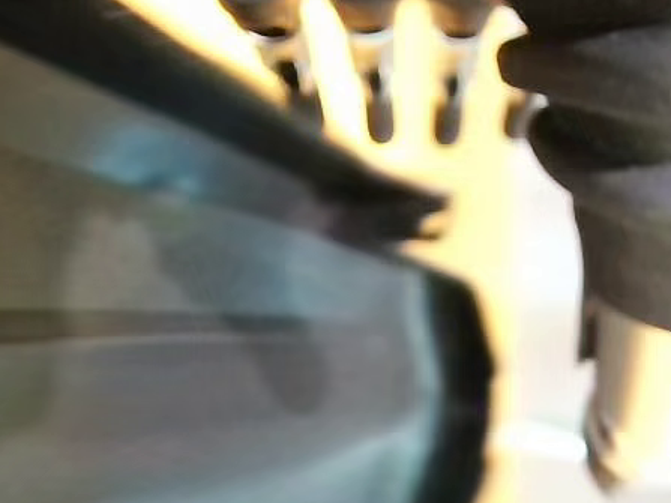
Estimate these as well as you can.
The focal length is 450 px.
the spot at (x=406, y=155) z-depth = 6.7in
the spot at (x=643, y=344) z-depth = 5.1in
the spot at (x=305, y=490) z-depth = 5.3in
